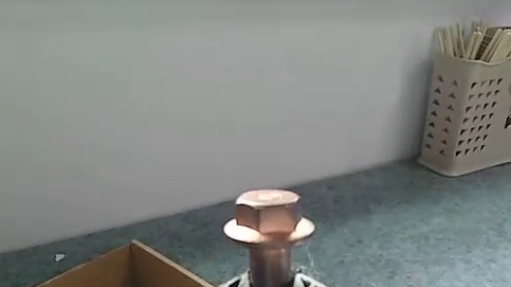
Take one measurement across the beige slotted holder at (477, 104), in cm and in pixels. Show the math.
Physical span ≈ 15.5 cm
Edges: (470, 171), (486, 62)
Span in pixels = √((486 − 470)² + (171 − 62)²) = 110 px
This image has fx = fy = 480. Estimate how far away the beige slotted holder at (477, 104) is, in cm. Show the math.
Depth = focal length × physical span / span in pixels = 480 × 15.5 / 110 = 67.6 cm
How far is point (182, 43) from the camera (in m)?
0.46
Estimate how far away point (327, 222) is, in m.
0.55
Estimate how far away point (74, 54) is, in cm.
42.1
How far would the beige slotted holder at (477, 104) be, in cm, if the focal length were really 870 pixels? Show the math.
Depth = focal length × physical span / span in pixels = 870 × 15.5 / 110 = 122.6 cm
